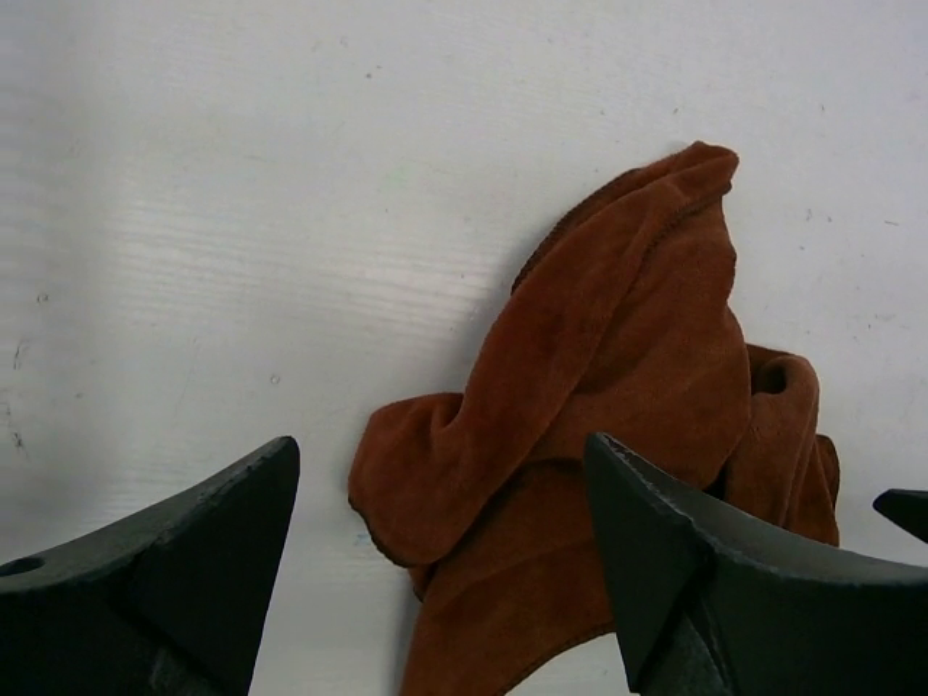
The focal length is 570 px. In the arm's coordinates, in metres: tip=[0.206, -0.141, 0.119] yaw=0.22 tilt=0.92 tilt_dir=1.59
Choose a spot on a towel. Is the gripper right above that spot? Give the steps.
Towel: pixel (616, 340)
Going straight down, the gripper lands at: (396, 423)
Gap right in the picture ≈ 0.086 m
Gap up in the picture ≈ 0.034 m
Picture right, in the arm's axes = (cos(yaw), sin(yaw)) = (cos(0.22), sin(0.22)) = (0.976, 0.218)
Picture up, in the arm's axes = (-sin(yaw), cos(yaw)) = (-0.218, 0.976)
Move = gap right × picture right + gap up × picture up = 0.086 × (0.976, 0.218) + 0.034 × (-0.218, 0.976) = (0.077, 0.052) m
Goal = tip + move = (0.206, -0.141) + (0.077, 0.052) = (0.283, -0.089) m
Distance to move = √(0.077² + 0.052²) = 0.093 m
Lined up (within 0.02 m)? 0.093 ≥ 0.02, so no
